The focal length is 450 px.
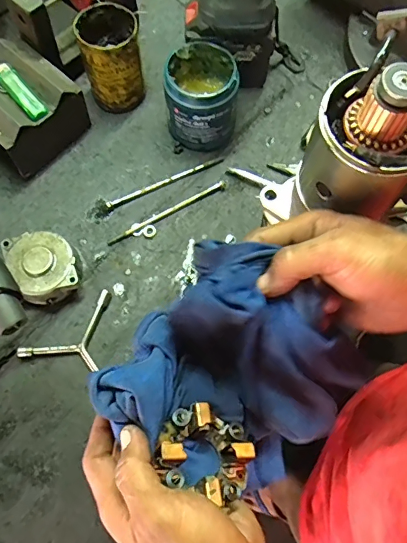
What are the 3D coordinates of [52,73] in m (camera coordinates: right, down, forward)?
(-0.187, -0.244, 0.553)

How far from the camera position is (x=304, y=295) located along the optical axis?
304 millimetres

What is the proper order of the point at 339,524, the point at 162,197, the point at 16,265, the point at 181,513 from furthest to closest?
the point at 162,197
the point at 16,265
the point at 339,524
the point at 181,513

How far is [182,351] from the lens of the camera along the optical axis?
0.356 metres

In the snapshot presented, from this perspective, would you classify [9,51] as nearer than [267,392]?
No

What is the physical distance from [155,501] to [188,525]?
0.023 m

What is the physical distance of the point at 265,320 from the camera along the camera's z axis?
30.6 cm

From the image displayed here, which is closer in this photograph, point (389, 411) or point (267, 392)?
point (267, 392)

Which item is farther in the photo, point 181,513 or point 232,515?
point 232,515

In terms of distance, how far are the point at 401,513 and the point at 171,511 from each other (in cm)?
18.4

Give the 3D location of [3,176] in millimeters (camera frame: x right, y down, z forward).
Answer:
(-265, -127, 601)

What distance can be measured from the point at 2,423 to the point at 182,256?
276 mm

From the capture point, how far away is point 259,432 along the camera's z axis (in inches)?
14.83

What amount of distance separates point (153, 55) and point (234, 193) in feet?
0.854

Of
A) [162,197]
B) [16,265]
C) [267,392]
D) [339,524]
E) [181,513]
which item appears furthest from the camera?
[162,197]

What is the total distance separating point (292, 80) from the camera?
66.6 centimetres

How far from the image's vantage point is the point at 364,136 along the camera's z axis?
0.288 metres

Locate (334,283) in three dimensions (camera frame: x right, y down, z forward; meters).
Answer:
(0.084, 0.008, 0.288)

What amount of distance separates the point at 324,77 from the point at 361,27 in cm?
8.7

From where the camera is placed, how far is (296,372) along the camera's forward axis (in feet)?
1.082

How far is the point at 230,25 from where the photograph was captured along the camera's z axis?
0.550 meters

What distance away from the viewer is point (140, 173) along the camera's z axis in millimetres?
605

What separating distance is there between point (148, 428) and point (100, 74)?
17.87 inches
